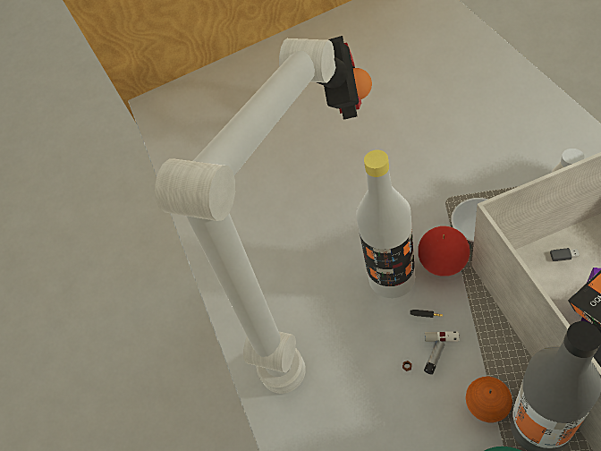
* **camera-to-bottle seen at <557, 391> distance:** 0.612 metres
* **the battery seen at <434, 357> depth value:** 0.862 metres
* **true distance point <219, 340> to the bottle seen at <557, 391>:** 0.533 metres
